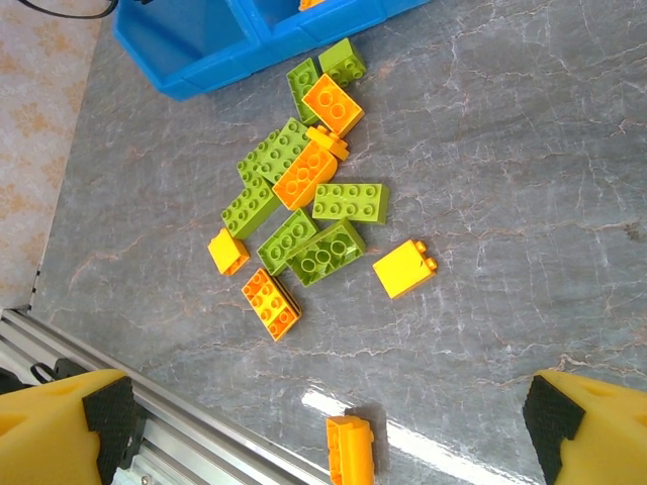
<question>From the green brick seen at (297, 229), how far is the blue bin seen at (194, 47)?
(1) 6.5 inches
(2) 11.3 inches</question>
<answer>(2) 11.3 inches</answer>
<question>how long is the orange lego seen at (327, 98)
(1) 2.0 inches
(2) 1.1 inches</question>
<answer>(1) 2.0 inches</answer>
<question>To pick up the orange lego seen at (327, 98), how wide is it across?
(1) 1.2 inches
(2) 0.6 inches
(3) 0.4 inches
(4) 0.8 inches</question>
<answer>(1) 1.2 inches</answer>
